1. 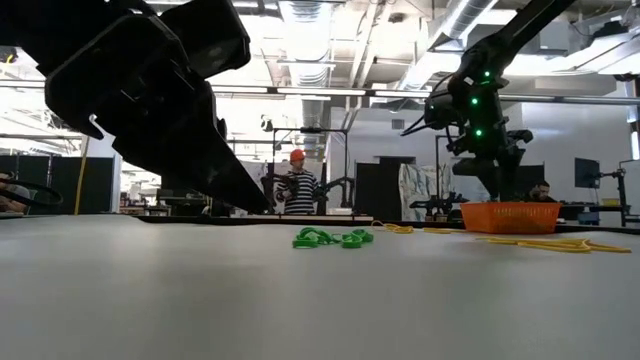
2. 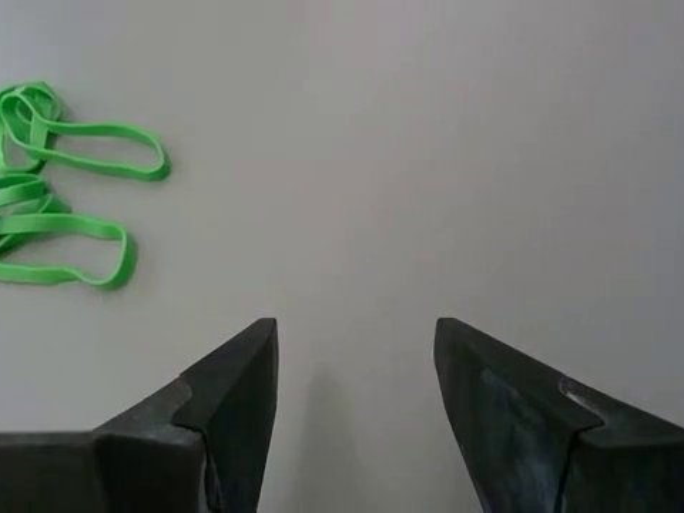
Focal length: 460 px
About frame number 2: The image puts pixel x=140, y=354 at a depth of 5.4 in.
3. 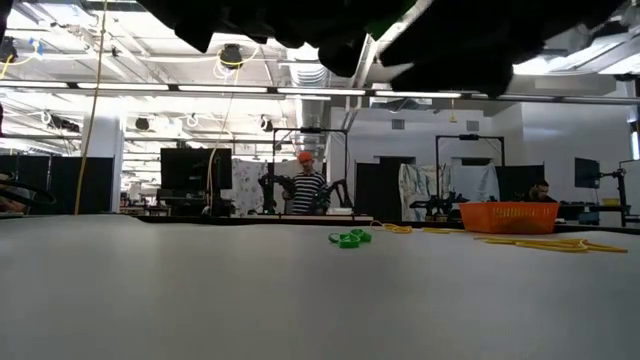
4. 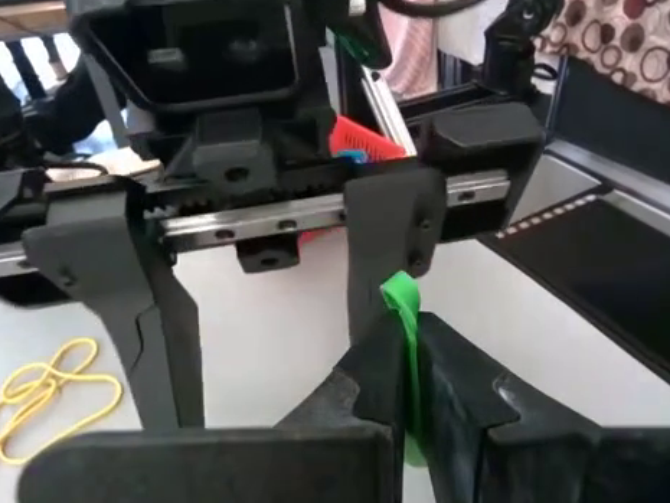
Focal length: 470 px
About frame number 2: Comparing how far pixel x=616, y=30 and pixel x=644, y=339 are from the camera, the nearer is pixel x=644, y=339.
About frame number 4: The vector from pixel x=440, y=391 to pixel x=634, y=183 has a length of 89.3 in.
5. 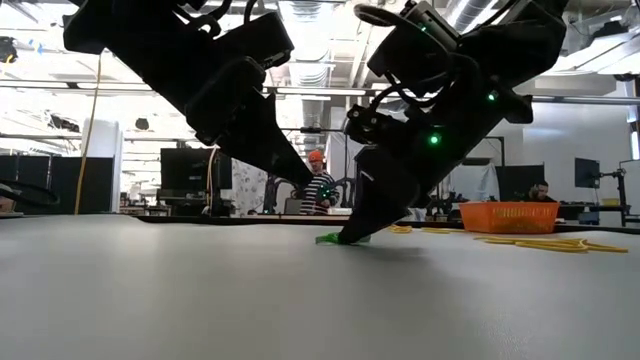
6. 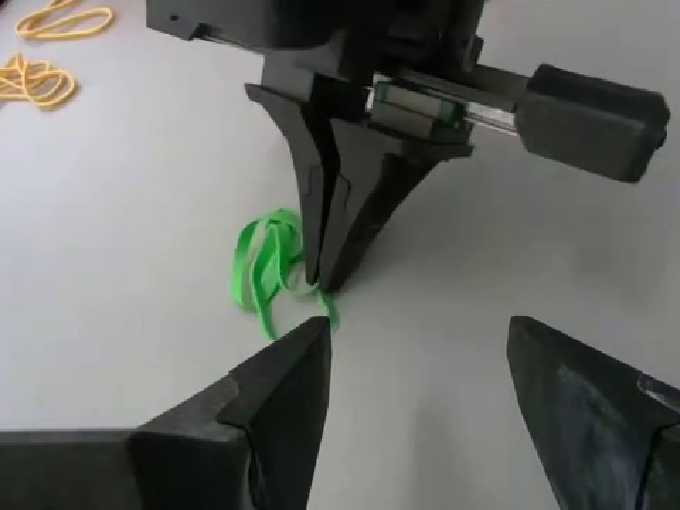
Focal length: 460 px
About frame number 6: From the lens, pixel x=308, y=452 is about 3.4 in away.
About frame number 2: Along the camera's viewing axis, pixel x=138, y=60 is 8.0 in out.
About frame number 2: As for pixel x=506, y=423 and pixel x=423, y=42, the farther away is pixel x=423, y=42.
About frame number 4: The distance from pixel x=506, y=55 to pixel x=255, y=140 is 22.6 in.
